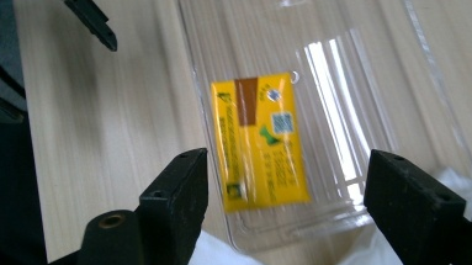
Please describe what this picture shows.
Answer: A yellow package with a printed square code lies in a clear plastic tray on a light wooden surface, with black gripper fingers visible at the lower edge.
Before the grasp: does the flat yellow carton seen at x=263, y=142 fit within a 90 millimeters grip aperture? (Y/N)
Answer: Y
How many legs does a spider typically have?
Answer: Eight legs.
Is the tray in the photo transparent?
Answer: Yes, it is transparent.
